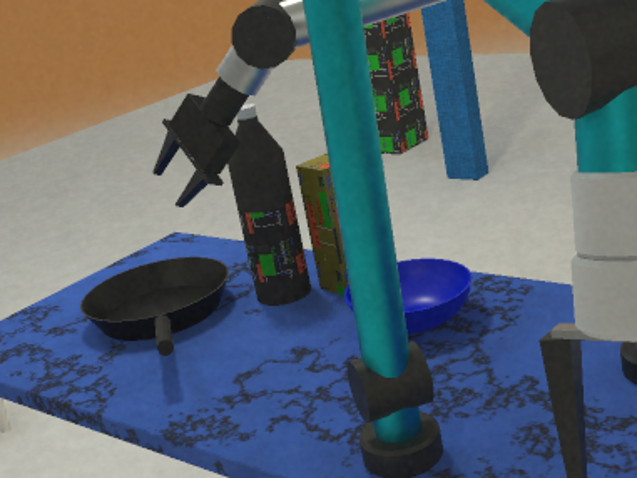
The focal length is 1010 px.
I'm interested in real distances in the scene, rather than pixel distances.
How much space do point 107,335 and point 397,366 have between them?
66.5 cm

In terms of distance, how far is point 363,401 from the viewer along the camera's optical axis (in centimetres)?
108.3

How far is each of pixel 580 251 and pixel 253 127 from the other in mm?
988

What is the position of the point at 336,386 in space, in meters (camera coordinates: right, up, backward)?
(0.024, -0.189, -1.313)

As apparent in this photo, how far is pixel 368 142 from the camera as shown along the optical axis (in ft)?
3.16

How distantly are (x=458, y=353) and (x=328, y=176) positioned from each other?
0.34 metres

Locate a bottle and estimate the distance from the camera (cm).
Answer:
(268, 214), 153.7 cm

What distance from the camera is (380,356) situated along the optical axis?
1.06 meters

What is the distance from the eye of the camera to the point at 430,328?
1.39 m

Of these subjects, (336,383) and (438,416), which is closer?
(438,416)

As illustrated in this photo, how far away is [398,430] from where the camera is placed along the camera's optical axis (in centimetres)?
109.6

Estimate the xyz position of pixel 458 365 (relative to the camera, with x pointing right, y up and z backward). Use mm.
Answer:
(180, -161, -1305)

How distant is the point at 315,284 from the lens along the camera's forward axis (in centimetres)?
163.9

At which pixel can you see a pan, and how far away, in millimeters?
[154,298], 1704 millimeters

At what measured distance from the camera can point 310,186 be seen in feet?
5.05

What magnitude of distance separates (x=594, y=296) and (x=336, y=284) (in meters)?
1.02

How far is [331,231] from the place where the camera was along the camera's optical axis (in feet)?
5.04
